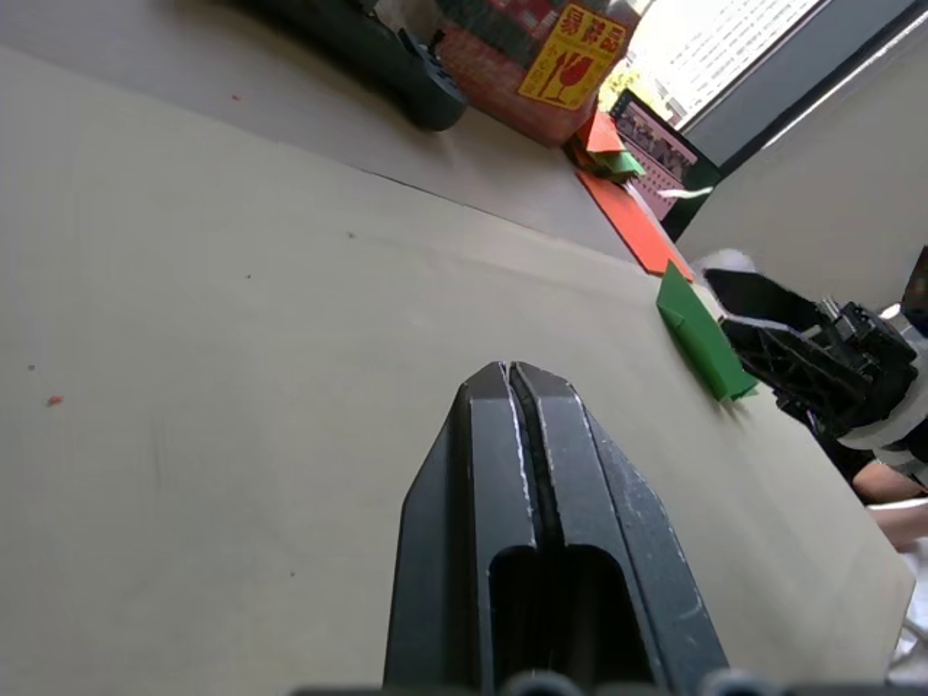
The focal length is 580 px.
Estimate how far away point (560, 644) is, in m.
0.064
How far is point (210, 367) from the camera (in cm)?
18.8
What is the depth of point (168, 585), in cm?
14.2
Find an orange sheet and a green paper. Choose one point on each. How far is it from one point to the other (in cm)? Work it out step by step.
Orange sheet: at (645, 239), depth ≈ 65.4 cm
Green paper: at (701, 340), depth ≈ 50.0 cm
Offset in the image plane ≈ 11.6 cm
Depth offset = 65.4 - 50.0 = 15.4 cm
Distance = sqrt(offset in the image plane^2 + depth offset^2) = sqrt(11.6^2 + 15.4^2) = 19.3 cm
